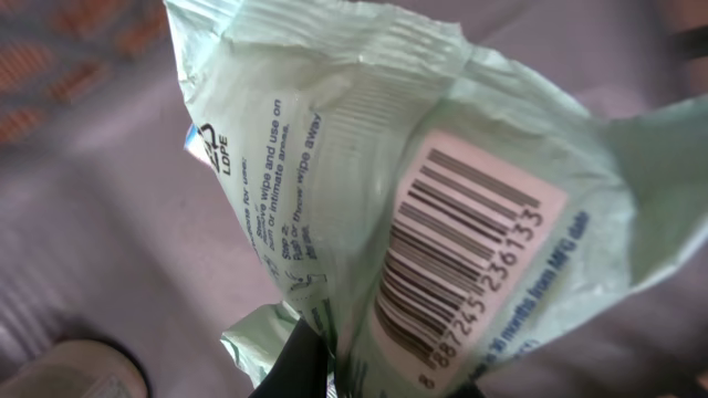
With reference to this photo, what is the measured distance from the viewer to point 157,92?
15.2 cm

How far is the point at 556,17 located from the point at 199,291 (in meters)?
0.197

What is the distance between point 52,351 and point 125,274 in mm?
57

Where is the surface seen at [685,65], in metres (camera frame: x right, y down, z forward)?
(0.115, -0.047, 0.124)

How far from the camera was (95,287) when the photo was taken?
188mm

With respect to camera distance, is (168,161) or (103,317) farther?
(103,317)

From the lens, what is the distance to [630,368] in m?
0.159

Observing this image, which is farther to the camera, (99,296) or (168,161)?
(99,296)

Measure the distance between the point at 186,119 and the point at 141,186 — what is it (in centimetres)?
4.1

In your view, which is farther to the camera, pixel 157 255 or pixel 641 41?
pixel 157 255

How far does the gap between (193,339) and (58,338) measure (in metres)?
0.081

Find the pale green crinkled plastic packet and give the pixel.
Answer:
(331, 166)

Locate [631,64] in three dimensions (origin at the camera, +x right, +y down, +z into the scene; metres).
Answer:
(0.102, -0.050, 0.131)

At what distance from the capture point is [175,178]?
165 mm

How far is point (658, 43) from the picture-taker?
4.95 inches

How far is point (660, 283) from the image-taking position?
14.9 centimetres

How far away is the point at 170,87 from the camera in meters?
0.151

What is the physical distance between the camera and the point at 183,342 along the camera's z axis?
0.190 meters
